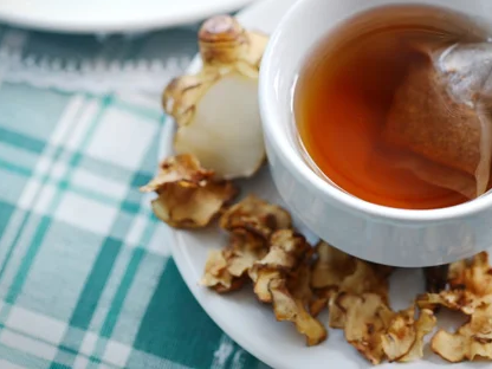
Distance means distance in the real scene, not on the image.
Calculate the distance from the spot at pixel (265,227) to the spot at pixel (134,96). Roughly 94 mm.
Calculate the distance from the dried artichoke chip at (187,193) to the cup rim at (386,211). Roughly 76 mm.
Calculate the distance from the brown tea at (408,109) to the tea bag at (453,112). Roughly 16 mm.
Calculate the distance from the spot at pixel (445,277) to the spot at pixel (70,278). Roughly 123 mm.
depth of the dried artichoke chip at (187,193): Roughly 364 mm.
